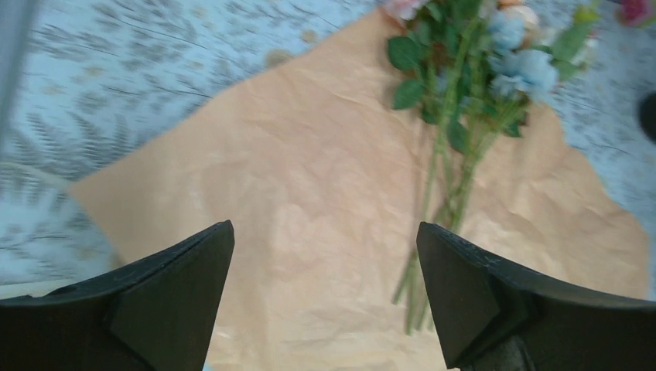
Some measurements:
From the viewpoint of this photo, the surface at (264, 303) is 32.5 centimetres away.
